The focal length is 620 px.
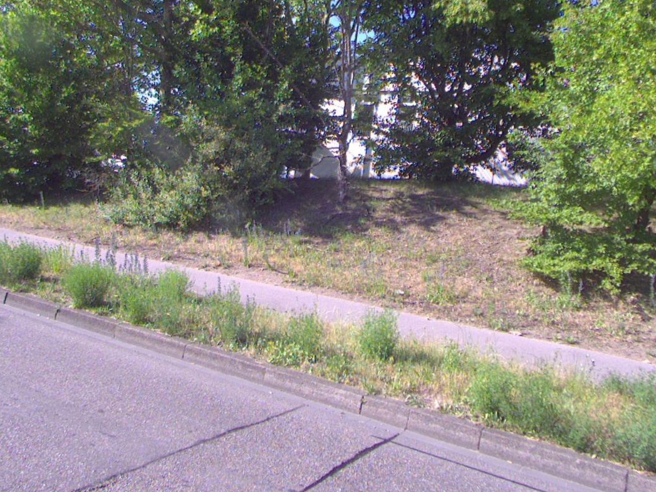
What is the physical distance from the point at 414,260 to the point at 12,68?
1127cm

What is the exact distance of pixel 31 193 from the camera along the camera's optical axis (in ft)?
56.2

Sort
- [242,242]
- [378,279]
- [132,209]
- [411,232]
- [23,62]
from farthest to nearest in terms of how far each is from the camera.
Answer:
1. [23,62]
2. [132,209]
3. [411,232]
4. [242,242]
5. [378,279]

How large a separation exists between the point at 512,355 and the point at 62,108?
1274cm

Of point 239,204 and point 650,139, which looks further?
point 239,204

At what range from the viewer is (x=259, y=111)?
15639 mm

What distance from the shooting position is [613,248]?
9.91 meters

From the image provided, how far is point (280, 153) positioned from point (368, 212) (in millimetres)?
2673

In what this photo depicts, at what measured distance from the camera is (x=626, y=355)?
825cm

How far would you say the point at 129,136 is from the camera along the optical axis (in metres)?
14.2

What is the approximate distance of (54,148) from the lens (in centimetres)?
1681

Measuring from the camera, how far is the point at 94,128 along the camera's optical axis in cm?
1518

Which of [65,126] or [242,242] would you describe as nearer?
[242,242]

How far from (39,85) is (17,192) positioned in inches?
115

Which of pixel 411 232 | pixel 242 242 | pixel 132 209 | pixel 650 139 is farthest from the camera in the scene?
pixel 132 209

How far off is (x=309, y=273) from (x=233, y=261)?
74.3 inches

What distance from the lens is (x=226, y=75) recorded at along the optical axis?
16.7 meters

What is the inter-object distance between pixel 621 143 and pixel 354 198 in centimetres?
633

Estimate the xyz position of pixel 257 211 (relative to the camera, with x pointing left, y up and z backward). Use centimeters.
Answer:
(164, 77, -1420)

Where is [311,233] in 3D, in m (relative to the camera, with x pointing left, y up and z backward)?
(0.37, 0.26, -13.07)

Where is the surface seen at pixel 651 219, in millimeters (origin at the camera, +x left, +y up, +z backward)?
(-6037, 478, -11837)

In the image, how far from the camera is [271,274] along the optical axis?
1114cm

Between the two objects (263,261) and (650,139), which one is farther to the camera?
(263,261)
